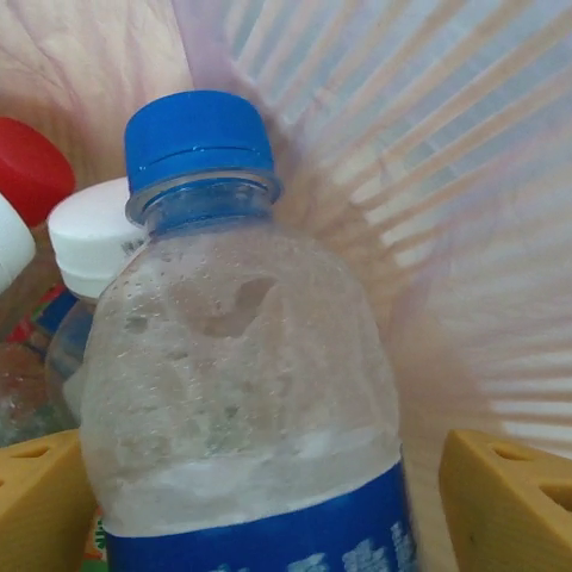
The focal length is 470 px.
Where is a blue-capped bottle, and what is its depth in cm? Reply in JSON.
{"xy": [234, 393], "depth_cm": 6.7}
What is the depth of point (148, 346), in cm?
7.4
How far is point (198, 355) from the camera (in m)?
0.071
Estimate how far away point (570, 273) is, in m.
0.072
